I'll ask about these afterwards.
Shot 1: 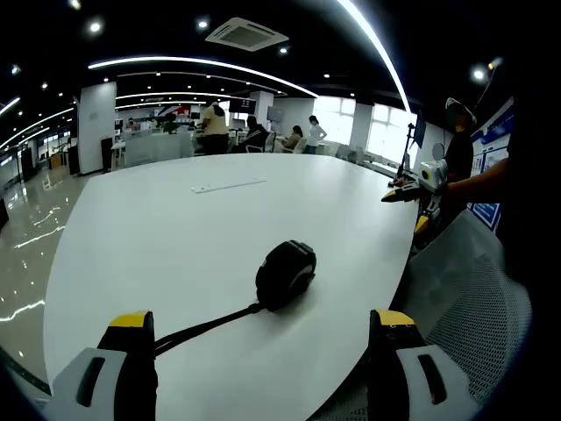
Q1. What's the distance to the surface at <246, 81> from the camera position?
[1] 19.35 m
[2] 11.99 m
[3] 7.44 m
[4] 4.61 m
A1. 4

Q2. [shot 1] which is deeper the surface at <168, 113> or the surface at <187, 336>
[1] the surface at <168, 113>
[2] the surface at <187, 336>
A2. 1

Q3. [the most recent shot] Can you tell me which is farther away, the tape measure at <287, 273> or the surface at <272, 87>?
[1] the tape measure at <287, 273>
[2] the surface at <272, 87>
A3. 2

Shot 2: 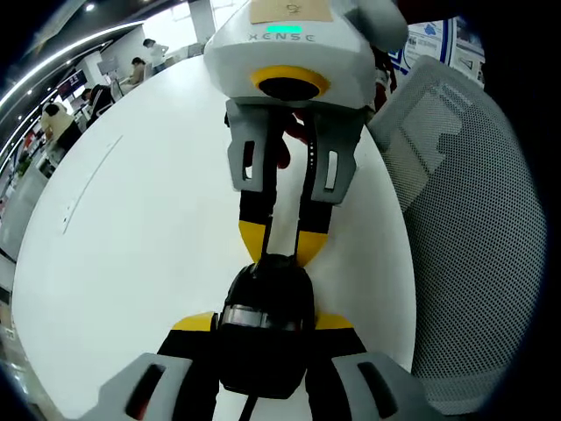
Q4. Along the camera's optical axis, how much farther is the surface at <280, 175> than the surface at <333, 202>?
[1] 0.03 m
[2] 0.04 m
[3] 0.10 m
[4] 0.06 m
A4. 3

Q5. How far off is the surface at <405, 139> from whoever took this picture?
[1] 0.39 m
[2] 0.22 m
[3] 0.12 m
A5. 2

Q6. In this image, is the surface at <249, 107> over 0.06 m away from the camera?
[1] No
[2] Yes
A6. 2

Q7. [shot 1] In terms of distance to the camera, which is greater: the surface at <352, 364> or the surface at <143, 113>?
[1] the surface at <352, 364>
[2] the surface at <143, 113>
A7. 2

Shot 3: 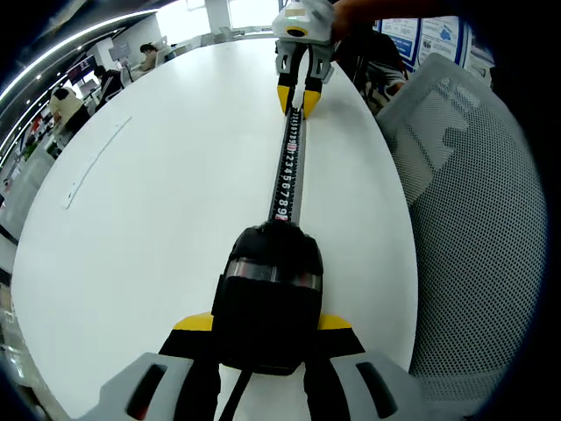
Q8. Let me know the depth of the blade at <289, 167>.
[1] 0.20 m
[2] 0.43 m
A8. 1

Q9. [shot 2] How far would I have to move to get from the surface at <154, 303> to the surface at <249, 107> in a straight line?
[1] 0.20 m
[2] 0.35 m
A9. 1

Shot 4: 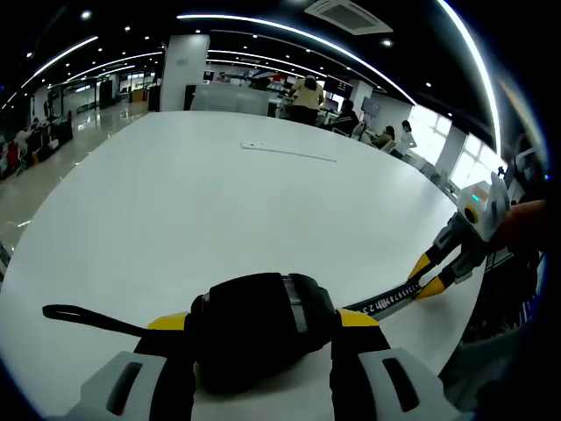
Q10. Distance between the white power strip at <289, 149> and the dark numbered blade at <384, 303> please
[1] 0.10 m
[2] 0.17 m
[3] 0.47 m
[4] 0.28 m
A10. 3

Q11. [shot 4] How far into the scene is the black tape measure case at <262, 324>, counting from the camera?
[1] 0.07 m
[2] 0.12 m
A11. 1

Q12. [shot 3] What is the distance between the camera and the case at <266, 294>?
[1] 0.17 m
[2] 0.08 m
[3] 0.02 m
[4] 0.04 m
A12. 2

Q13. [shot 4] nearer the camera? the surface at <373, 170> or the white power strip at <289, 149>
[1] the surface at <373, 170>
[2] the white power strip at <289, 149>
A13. 2

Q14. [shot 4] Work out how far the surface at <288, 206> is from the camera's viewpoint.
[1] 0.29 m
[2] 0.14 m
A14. 1

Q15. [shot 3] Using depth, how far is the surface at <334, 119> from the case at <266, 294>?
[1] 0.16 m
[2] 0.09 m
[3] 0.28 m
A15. 3

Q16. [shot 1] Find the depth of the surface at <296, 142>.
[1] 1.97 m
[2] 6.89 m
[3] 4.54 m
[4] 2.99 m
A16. 3

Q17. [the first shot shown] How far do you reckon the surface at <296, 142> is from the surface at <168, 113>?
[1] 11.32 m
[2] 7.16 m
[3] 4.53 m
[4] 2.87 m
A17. 3

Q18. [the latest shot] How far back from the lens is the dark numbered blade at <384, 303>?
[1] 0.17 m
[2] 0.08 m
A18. 1

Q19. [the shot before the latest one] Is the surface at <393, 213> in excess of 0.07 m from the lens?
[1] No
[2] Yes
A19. 2

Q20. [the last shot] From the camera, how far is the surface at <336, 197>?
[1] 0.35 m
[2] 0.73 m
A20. 1

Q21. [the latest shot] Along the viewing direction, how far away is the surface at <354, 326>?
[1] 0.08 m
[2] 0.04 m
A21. 1

